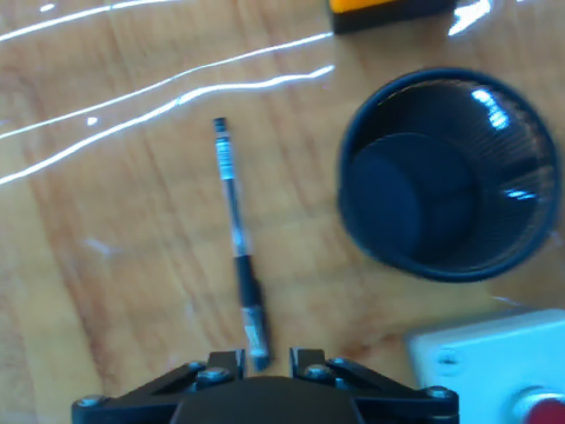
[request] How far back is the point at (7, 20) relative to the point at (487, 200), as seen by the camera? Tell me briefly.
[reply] Looks like 4.7 cm.
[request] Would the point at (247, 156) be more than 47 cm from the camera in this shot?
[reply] no
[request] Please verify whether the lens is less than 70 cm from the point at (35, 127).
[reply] yes
